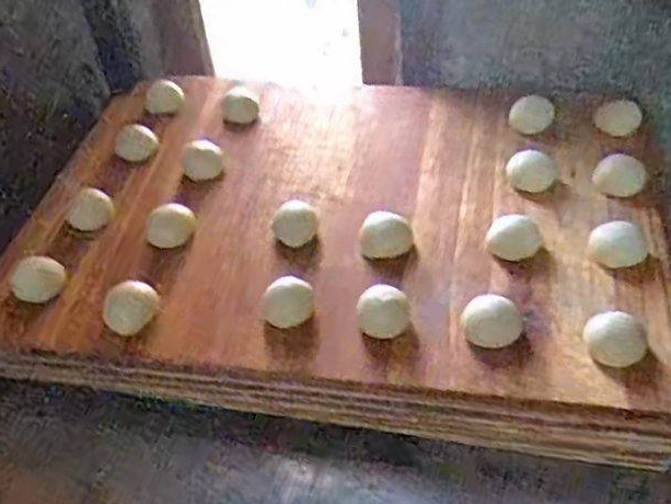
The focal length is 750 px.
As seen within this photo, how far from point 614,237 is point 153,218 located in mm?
429

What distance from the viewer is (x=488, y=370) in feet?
1.85

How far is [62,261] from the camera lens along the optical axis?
69.8 cm

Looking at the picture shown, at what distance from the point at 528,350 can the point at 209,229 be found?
33.4cm

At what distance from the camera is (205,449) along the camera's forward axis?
0.59m

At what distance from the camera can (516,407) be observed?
55.2cm

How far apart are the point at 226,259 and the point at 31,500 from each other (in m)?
0.26

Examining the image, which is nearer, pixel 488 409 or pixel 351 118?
pixel 488 409

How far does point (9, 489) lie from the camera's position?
561 millimetres

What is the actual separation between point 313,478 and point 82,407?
7.88 inches

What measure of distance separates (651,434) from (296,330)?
0.908 ft

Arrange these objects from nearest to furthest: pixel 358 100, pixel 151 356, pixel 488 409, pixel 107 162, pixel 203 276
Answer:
pixel 488 409
pixel 151 356
pixel 203 276
pixel 107 162
pixel 358 100

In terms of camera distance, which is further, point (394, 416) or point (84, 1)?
point (84, 1)

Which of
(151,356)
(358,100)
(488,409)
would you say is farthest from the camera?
(358,100)

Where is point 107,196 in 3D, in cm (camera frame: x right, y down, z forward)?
(-23.0, -5.6, 75.6)

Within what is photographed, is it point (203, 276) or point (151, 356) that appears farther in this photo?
point (203, 276)

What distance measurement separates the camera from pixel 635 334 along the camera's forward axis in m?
0.57

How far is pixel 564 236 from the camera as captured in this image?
66.4cm

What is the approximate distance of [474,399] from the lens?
55.6 centimetres

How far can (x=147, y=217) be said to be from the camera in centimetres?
73.4

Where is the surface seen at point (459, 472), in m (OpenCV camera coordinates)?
(0.094, 0.168, 0.569)

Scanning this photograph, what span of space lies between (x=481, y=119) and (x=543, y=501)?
16.89 inches

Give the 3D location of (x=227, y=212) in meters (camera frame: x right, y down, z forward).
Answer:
(-0.110, -0.041, 0.760)
